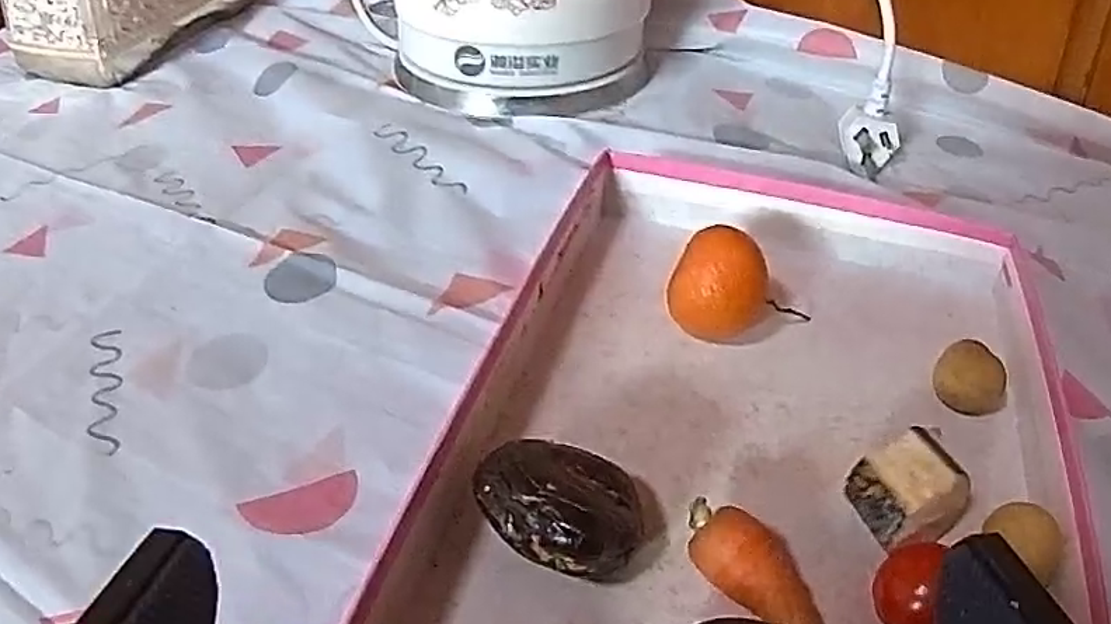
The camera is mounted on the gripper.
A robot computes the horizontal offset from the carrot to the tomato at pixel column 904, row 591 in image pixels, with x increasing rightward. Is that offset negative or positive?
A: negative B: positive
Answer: B
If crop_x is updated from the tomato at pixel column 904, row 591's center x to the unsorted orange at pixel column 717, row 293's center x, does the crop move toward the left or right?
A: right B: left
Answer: B
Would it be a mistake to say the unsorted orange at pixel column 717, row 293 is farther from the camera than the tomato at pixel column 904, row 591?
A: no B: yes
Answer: A
